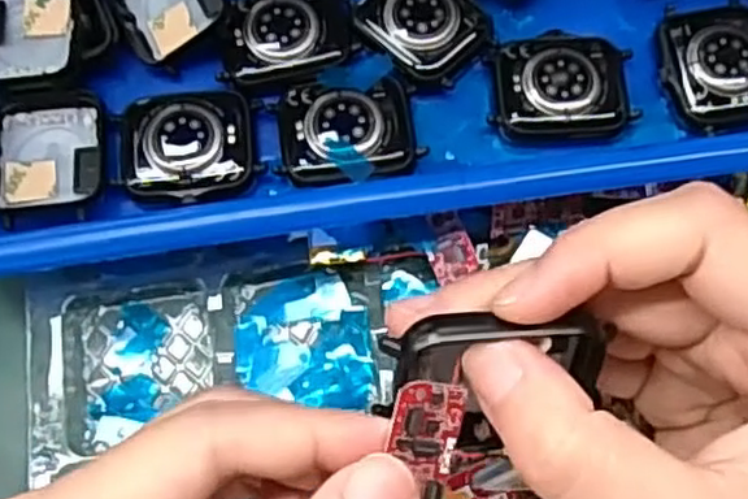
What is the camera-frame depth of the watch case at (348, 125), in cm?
27.5
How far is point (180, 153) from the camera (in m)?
0.271
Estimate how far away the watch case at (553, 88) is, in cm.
28.2
